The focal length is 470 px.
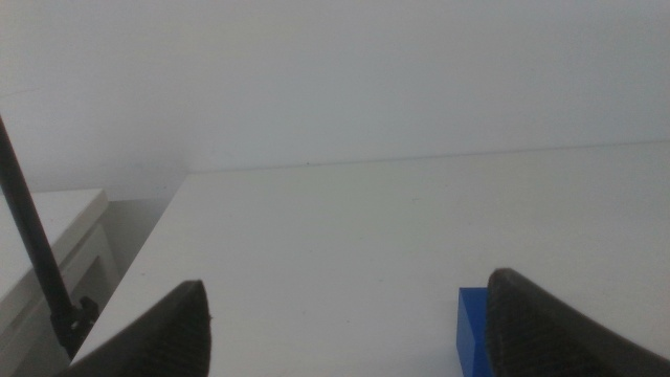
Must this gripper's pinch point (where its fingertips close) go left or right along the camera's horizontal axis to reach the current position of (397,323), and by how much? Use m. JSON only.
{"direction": "right", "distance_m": 0.044}

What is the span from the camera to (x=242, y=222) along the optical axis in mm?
519

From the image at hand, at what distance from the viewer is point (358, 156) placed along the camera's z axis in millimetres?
631

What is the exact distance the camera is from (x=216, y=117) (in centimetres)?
60.9

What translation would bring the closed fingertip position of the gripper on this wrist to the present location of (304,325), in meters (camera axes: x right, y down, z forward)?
(-0.028, 0.075, 0.251)

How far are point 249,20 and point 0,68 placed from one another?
0.316 meters

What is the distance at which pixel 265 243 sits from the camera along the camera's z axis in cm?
47.9

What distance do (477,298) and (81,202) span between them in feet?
1.614

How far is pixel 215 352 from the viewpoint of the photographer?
353 millimetres

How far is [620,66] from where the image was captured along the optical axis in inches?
22.75

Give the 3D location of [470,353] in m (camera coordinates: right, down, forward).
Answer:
(0.084, 0.101, 0.293)

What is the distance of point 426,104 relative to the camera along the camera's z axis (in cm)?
59.9

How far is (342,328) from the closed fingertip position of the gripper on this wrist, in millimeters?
258

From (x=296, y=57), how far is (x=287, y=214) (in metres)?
0.193

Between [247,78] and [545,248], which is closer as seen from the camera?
[545,248]

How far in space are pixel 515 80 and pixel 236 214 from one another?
0.375 m

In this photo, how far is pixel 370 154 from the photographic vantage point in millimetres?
630

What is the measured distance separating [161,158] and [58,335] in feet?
0.862

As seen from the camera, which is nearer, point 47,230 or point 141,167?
point 47,230

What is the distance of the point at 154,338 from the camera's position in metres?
0.088

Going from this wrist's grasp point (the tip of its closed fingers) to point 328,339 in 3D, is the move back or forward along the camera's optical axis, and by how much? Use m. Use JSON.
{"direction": "forward", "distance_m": 0.236}

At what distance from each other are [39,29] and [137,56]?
0.116 m

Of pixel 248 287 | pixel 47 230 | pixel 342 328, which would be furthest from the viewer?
pixel 47 230

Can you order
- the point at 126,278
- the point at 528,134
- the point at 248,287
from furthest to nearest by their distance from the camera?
the point at 528,134, the point at 126,278, the point at 248,287

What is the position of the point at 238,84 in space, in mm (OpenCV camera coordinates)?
(-120, -130, 589)

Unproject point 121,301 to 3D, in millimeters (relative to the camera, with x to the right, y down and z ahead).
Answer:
(-185, 98, 415)
